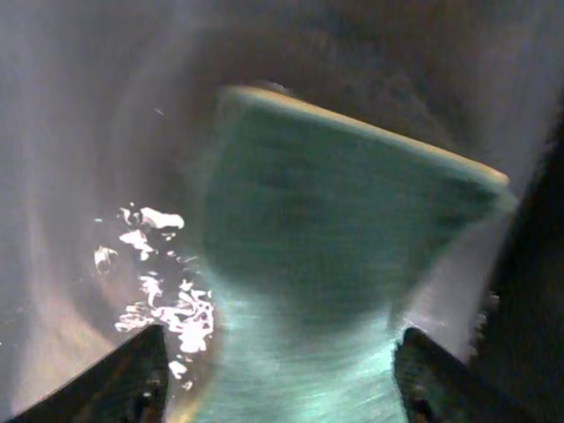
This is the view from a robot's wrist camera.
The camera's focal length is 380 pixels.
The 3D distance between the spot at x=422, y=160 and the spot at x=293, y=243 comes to 4.5 cm.
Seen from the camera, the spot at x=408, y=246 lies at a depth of 11.7 cm.
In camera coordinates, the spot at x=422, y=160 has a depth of 10.8 cm.
